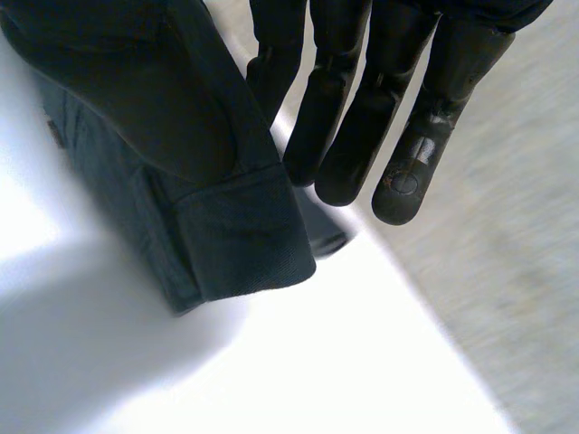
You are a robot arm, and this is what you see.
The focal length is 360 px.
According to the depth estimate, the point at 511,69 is 50.6 centimetres from the camera.
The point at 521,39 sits 49.8 centimetres from the camera.
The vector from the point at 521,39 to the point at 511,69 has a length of 4.1 centimetres.
